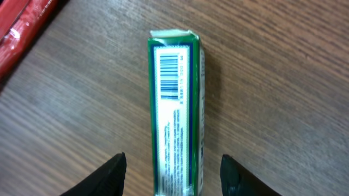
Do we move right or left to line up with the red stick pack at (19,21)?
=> Left
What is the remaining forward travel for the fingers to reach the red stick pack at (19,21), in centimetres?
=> 6.5 centimetres
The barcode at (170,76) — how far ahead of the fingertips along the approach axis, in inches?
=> 0.4 inches
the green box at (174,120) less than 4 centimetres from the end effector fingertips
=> Yes
